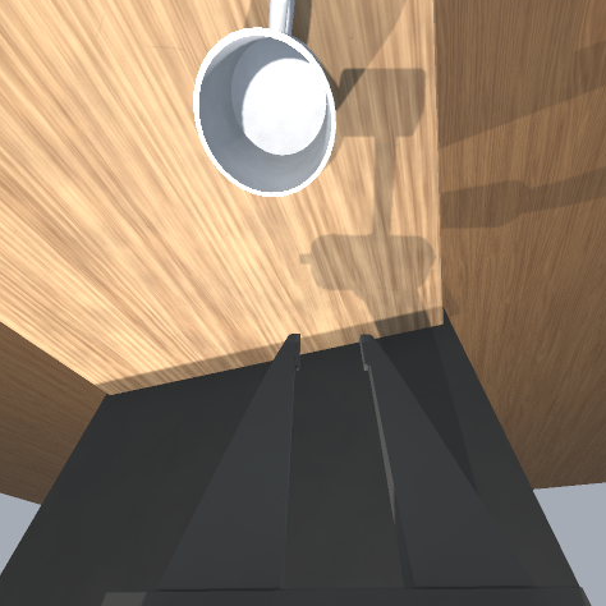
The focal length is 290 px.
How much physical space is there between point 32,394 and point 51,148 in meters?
2.425

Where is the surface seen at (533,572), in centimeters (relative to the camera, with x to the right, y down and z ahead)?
(19.2, 22.3, 22.0)

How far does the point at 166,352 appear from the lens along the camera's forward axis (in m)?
0.497

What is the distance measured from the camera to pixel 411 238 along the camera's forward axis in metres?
0.348

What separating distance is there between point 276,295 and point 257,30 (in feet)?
0.923

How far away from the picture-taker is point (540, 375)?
1736 mm

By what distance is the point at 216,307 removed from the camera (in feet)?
1.405

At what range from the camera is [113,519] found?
0.387 meters

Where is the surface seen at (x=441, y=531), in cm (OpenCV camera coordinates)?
(4.1, 6.6, 7.9)

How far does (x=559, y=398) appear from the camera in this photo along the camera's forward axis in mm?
1898

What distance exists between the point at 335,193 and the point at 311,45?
0.387 feet

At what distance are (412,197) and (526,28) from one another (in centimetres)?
89.4

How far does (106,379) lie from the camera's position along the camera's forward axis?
1.810 feet

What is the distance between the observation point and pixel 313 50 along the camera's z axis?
0.808ft

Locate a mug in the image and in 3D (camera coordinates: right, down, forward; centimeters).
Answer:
(266, 102), at (-3.0, -17.3, 26.7)
